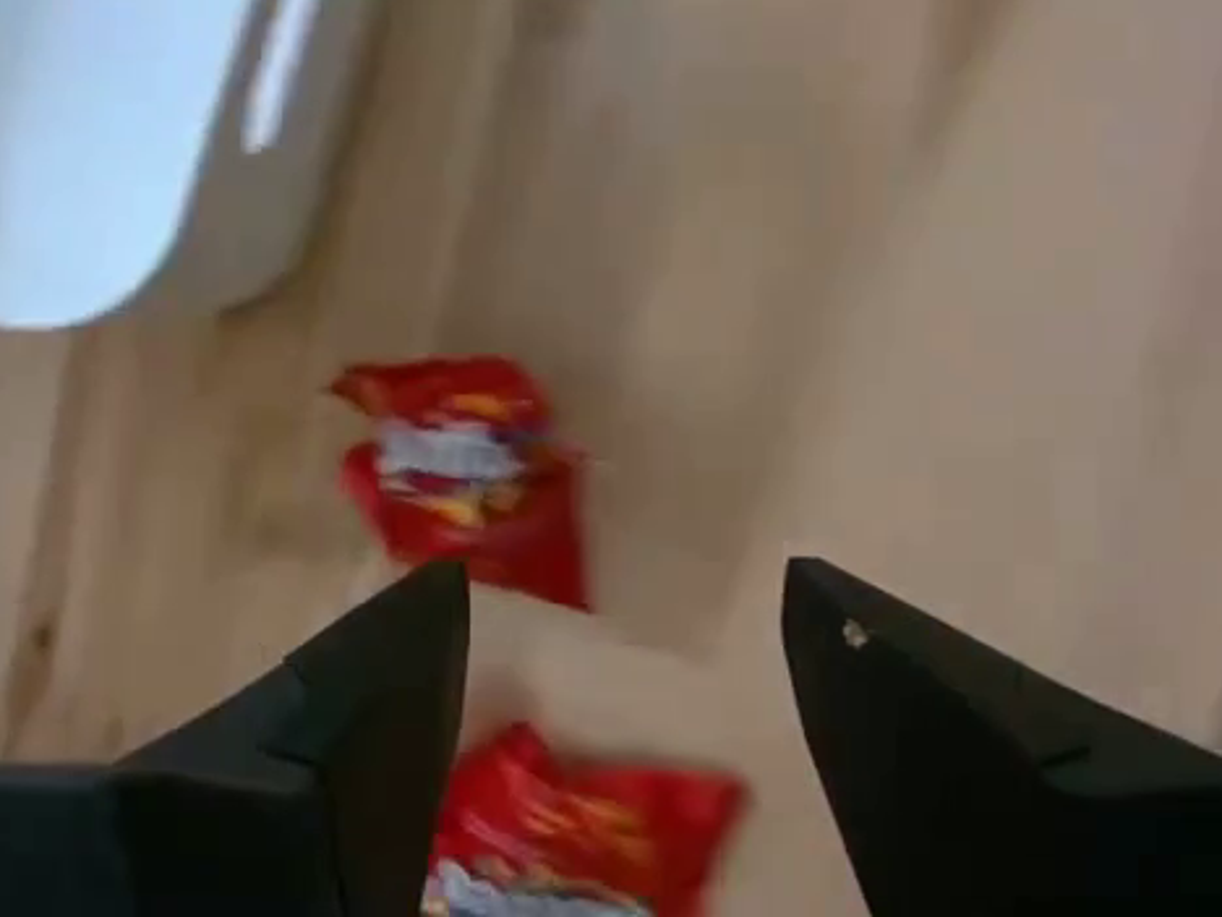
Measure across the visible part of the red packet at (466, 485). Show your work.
Real size ≈ 5.5 cm
Edges: (349, 492), (578, 479)
Apparent size = sqrt((578 - 349)^2 + (492 - 479)^2) = 229 px
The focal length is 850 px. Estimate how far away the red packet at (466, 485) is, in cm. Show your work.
Distance = focal length * real size / apparent size = 850 * 5.5 / 229 = 20.4 cm
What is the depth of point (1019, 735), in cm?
6.3
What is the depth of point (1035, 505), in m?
0.217
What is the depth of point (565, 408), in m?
0.211
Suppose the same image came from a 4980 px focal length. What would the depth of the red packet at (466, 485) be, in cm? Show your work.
Distance = focal length * real size / apparent size = 4980 * 5.5 / 229 = 119.6 cm
